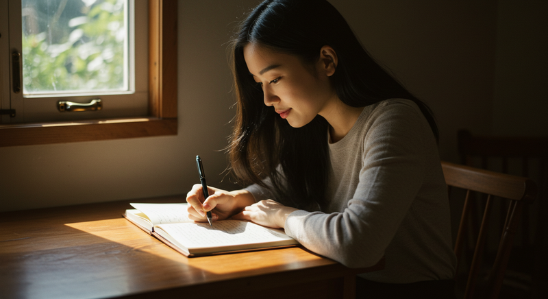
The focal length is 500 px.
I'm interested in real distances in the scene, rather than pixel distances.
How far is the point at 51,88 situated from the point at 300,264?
3.34 ft

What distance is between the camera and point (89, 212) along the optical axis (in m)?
1.49

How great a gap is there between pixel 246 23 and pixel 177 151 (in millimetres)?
583

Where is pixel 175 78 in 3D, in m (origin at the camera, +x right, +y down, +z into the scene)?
(-0.33, -0.24, 1.66)

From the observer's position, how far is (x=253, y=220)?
1316 mm

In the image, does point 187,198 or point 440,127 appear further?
point 440,127

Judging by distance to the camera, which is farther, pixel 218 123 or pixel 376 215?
pixel 218 123

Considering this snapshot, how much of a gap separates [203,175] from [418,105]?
61 centimetres

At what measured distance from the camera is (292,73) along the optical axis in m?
1.26

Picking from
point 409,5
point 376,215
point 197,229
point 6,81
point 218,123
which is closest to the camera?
point 376,215

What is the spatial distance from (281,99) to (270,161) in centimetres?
30

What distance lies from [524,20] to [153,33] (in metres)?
1.71

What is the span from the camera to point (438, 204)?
4.10 feet

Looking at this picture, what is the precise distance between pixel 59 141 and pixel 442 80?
5.30 feet

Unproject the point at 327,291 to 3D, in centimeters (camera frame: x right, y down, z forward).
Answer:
(12, 31, 109)

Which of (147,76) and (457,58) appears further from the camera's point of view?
(457,58)

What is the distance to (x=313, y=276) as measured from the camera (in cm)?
102

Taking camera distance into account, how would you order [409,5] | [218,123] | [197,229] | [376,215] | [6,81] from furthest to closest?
[409,5] → [218,123] → [6,81] → [197,229] → [376,215]

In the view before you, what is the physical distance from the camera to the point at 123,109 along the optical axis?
168 cm

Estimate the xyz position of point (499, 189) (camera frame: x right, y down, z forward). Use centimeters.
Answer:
(64, 11, 142)

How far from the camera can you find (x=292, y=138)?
155cm

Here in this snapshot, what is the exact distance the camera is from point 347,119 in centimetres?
137

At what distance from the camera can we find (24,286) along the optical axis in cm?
92
